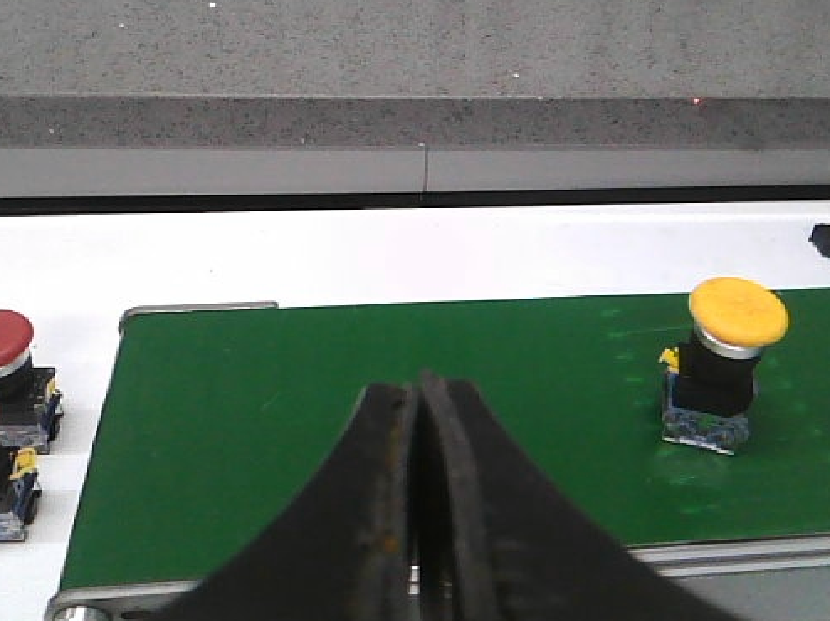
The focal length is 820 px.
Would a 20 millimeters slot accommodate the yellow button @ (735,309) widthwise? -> No.
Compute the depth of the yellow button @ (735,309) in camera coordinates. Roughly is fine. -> 35 centimeters from the camera.
